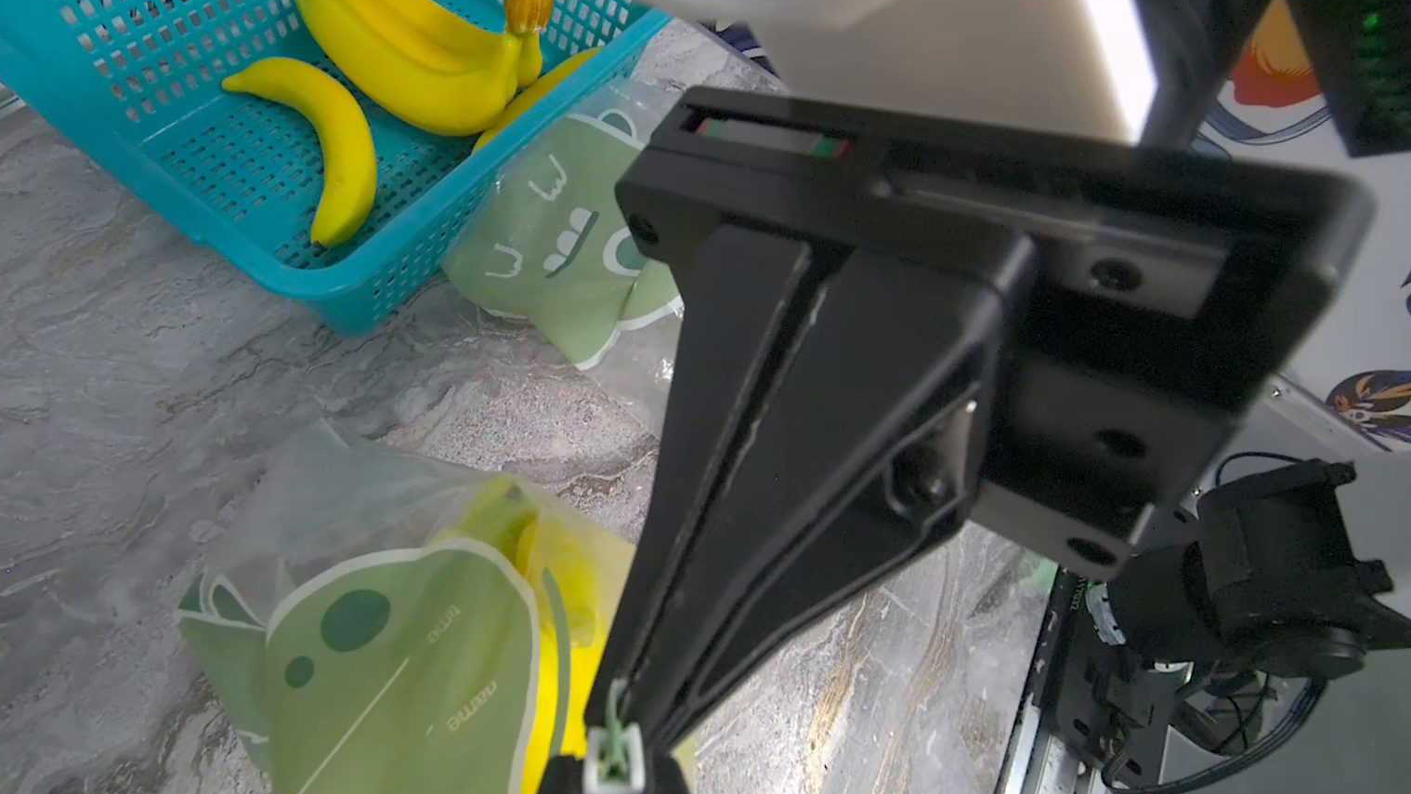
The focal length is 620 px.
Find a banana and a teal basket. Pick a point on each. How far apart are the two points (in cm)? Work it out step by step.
Banana: at (449, 104), depth ≈ 41.8 cm
Teal basket: at (108, 11), depth ≈ 35.3 cm
Gap across the image ≈ 17.7 cm
Depth gap = 41.8 - 35.3 = 6.5 cm
Distance = √(gap across the image² + depth gap²) = √(17.7² + 6.5²) = 18.9 cm
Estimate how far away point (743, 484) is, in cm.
9.9
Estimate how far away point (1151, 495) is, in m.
0.10
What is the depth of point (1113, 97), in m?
0.09
